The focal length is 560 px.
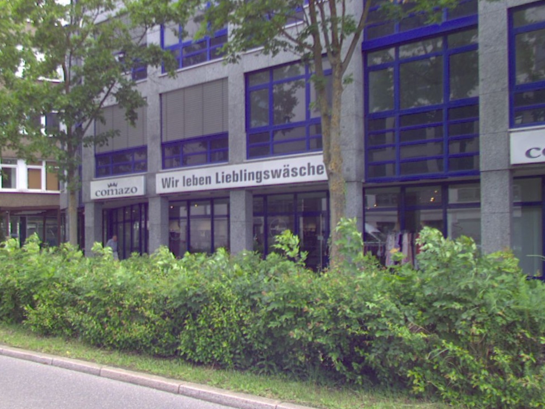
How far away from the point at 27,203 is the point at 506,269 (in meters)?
30.8

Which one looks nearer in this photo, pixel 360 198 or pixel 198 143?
pixel 360 198

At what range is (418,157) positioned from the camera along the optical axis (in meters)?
15.9

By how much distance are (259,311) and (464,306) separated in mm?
2271

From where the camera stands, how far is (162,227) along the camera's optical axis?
20.1m

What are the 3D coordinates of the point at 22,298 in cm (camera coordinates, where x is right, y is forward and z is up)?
(-402, 846, -146)

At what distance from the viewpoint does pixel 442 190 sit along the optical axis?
17511mm

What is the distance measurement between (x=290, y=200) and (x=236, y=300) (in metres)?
14.9

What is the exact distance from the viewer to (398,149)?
52.9 ft

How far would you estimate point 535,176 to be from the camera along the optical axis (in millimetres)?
16337

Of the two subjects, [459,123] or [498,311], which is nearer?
[498,311]

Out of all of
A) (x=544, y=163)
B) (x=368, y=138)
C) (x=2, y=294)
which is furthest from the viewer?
(x=368, y=138)

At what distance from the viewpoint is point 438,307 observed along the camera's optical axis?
207 inches

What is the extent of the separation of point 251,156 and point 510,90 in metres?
7.34

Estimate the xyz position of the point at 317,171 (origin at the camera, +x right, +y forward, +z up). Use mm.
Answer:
(1207, 16503, 909)

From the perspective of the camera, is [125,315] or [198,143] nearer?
[125,315]

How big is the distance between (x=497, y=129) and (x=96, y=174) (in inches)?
577

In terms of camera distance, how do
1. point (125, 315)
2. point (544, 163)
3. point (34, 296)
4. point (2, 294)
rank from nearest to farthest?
point (125, 315) < point (34, 296) < point (2, 294) < point (544, 163)

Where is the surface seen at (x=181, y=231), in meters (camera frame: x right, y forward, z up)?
(-4.56, 27.47, -1.29)

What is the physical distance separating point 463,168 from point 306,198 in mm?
6200

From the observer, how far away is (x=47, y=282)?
810 cm

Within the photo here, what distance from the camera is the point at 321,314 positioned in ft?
17.5

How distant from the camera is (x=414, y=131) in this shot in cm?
1597
